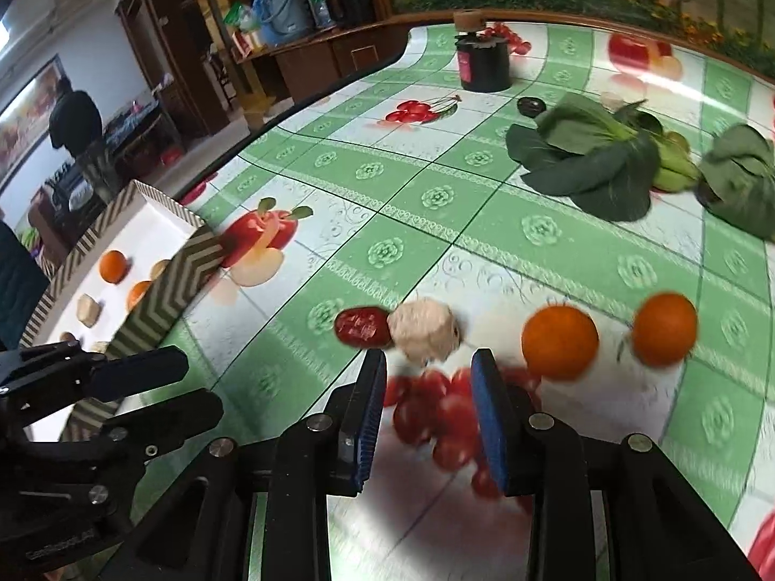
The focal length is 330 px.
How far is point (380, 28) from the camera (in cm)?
104.5
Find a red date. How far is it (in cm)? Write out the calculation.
Position in the image: (362, 324)
Edges: (361, 306), (364, 350)
Size in pixels = √((364 − 361)² + (350 − 306)²) = 44 px
Real size ≈ 2.0 cm
Distance from the camera = focal length × real size / size in pixels = 330 × 2.0 / 44 = 15.0 cm
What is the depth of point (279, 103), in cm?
171.2
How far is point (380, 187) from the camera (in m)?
0.23
